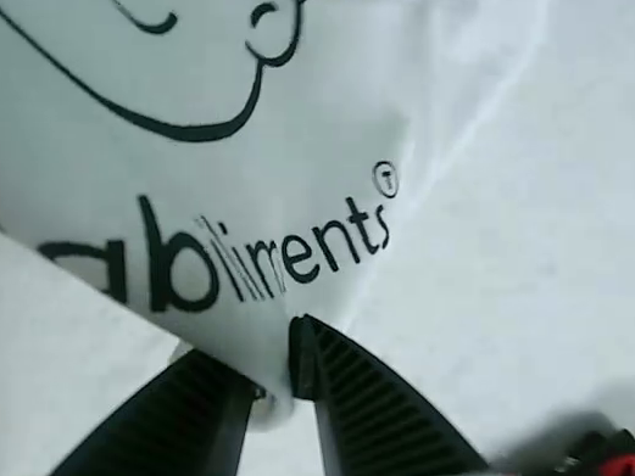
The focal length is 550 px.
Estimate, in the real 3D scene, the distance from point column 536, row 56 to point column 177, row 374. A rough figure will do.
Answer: approx. 17 centimeters
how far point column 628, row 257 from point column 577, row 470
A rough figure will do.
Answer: approx. 11 centimeters
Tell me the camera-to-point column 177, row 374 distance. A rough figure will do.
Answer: approx. 11 centimeters
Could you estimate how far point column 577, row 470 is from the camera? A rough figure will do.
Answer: approx. 26 centimeters
